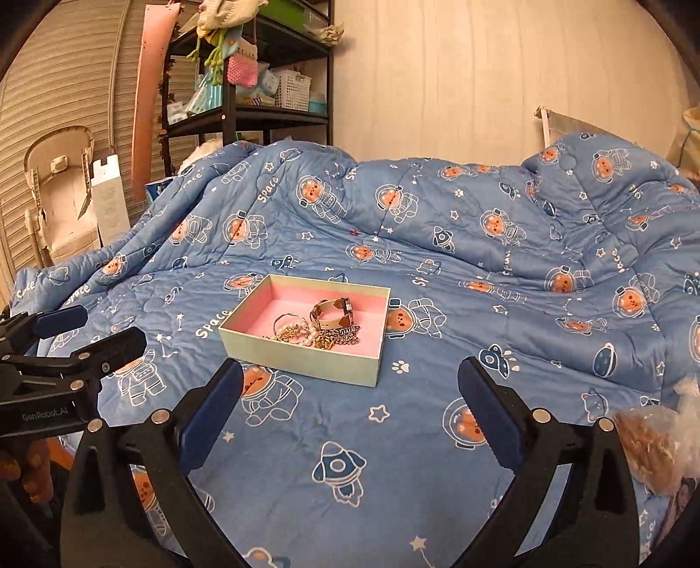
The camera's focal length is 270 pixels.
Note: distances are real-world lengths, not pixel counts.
Distance, point (530, 158) to point (333, 100)? A rough figure will do.
Answer:
about 1.17 metres
How far off is point (282, 66) from whoever took this picture? A rough figure will do.
Answer:
about 1.26 metres
How far does point (333, 100) lie from the point of view of this shot? A rough figure will do.
Answer:
about 1.31 metres
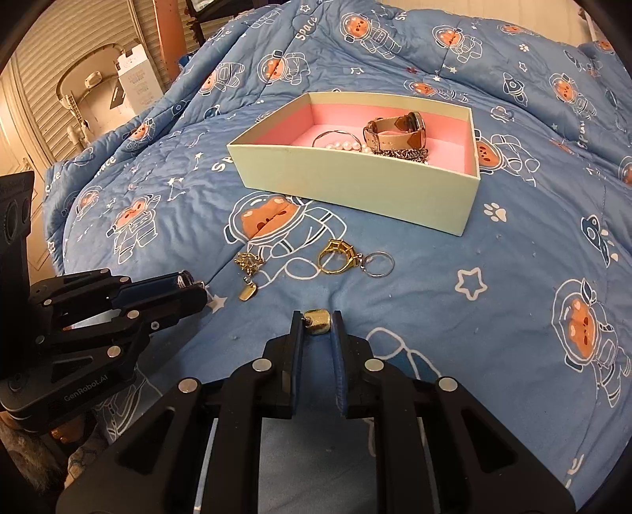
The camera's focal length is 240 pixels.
Distance, point (384, 58) to point (343, 239)? A rough figure will do.
Answer:
about 0.44 metres
How far off is point (384, 58) from whoever took this picture? A rough figure will do.
Answer:
about 0.35 metres
How far does point (314, 319) lie from the point of view of this shot? A rough figure will do.
Answer:
about 0.12 metres
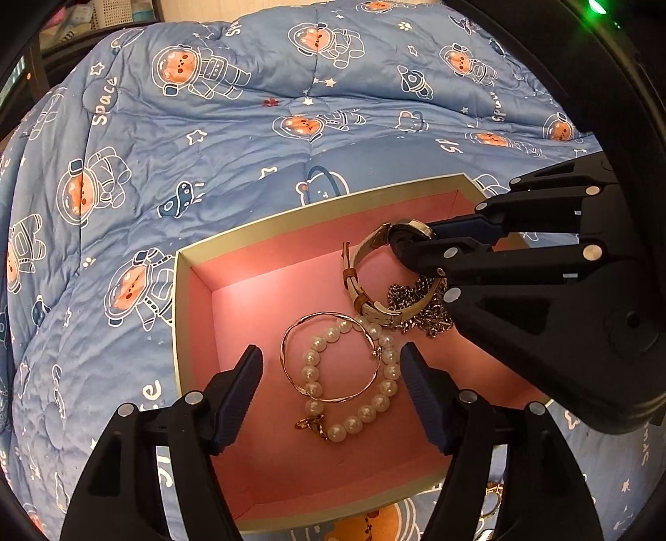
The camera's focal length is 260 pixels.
Distance, point (122, 271) to point (122, 221)? A rough figure will do.
Answer:
about 0.08 metres
How far off is point (113, 284) from whoever took this picture? A rough figure will do.
Answer:
about 0.18 metres
How far does point (122, 221) lie from the point of view of this shot? A rough figure will do.
Answer:
about 0.21 metres
